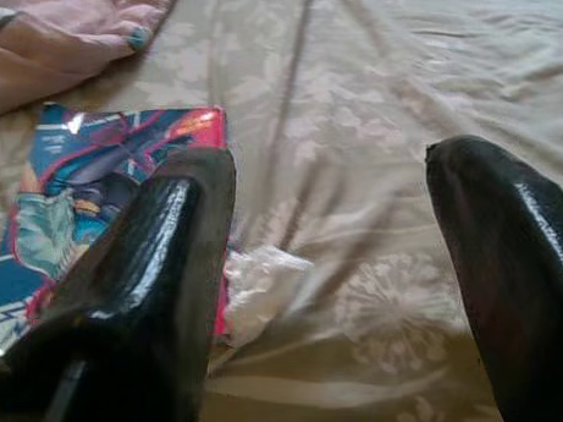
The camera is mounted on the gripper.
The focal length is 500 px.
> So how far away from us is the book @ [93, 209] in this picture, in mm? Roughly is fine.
360 millimeters
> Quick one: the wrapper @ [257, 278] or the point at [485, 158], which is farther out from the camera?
The wrapper @ [257, 278]
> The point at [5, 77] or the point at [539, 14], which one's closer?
The point at [5, 77]
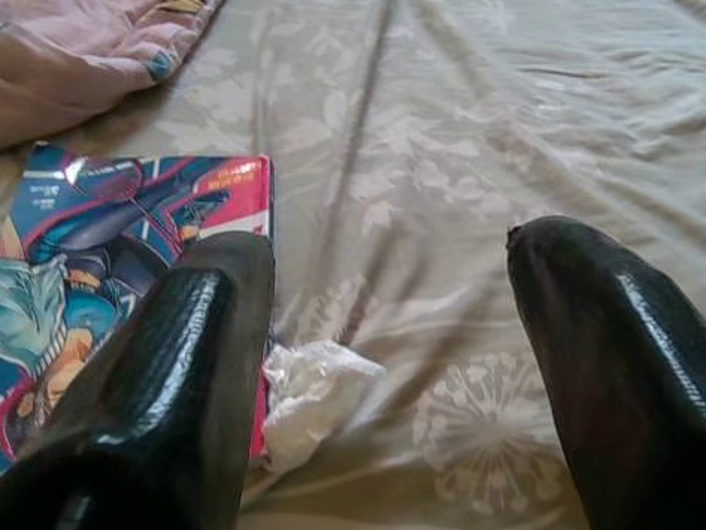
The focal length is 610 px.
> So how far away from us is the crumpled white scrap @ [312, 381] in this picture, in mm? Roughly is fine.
272 millimeters
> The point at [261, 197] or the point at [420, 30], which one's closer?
The point at [261, 197]
